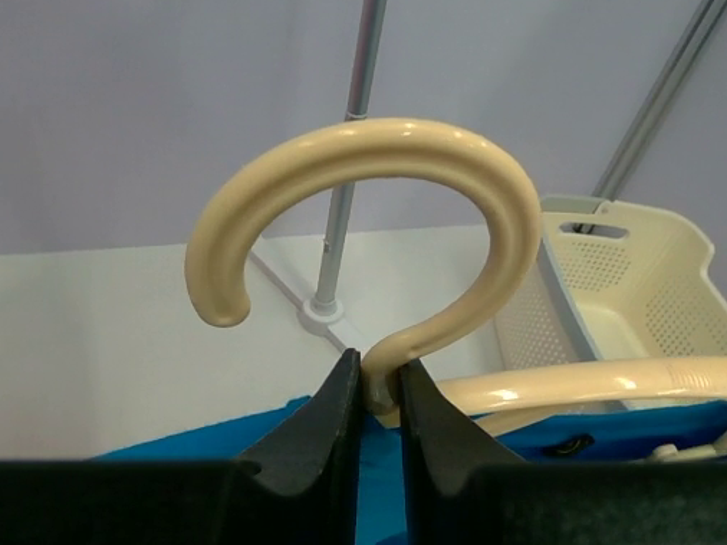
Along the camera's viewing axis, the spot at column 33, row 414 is 23.3 inches out.
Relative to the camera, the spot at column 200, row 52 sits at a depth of 25.3 inches.
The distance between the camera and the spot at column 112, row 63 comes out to 24.5 inches.
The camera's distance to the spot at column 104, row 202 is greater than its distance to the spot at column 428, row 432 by 25.6 inches.
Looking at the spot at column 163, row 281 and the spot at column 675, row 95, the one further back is the spot at column 675, row 95.
